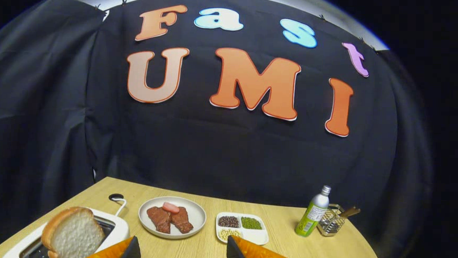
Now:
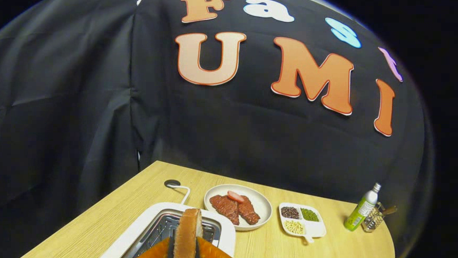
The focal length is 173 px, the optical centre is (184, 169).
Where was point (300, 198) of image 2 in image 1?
[245, 207]
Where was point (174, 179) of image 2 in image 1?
[118, 193]
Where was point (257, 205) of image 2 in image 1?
[193, 215]
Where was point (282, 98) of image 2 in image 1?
[221, 110]
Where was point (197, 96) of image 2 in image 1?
[143, 114]
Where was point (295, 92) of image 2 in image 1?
[234, 102]
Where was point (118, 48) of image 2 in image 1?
[76, 69]
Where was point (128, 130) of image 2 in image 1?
[83, 147]
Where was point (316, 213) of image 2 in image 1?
[259, 221]
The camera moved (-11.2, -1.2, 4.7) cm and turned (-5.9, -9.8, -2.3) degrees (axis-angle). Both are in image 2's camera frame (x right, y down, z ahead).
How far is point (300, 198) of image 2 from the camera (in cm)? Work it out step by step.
Same point in image 1: (245, 207)
Lens distortion: too large to triangulate
Estimated depth ≈ 56.3 cm
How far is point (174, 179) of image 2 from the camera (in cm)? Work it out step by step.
Same point in image 1: (118, 193)
Lens distortion: too large to triangulate
Estimated depth ≈ 63.1 cm
